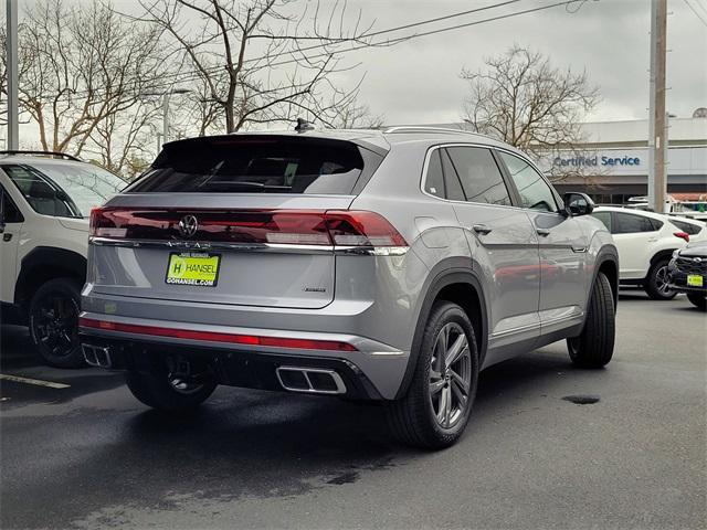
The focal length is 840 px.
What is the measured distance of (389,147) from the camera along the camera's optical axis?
4.73 metres

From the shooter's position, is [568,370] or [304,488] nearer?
[304,488]

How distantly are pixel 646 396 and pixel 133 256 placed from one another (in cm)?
396

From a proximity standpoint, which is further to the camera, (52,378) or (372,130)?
(52,378)

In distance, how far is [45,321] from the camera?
7.37m

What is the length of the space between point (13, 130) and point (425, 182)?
9.13 meters

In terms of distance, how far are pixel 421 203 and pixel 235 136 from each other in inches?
43.5

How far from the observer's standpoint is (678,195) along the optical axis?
5462cm

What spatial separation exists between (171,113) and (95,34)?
9.29ft

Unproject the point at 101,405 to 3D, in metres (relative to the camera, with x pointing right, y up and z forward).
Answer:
(-1.79, -1.00, 5.95)

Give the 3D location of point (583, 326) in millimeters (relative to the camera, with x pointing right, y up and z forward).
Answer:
(1984, -528, 7203)

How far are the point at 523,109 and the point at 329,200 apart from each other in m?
29.0

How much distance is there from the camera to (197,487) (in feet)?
13.8

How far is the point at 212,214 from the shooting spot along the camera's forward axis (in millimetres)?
4352

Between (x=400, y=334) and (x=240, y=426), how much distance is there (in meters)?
1.59

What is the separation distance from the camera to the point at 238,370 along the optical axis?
425 cm

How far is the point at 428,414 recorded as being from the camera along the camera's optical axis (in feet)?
15.1

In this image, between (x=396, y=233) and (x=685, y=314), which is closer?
(x=396, y=233)

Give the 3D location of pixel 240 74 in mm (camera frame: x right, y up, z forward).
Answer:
(-1968, 3312, 14531)

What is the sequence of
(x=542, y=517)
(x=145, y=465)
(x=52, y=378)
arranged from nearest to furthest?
(x=542, y=517) < (x=145, y=465) < (x=52, y=378)

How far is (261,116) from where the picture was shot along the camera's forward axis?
1452 cm

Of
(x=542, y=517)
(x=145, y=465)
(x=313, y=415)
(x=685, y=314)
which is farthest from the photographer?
(x=685, y=314)

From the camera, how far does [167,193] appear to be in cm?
464
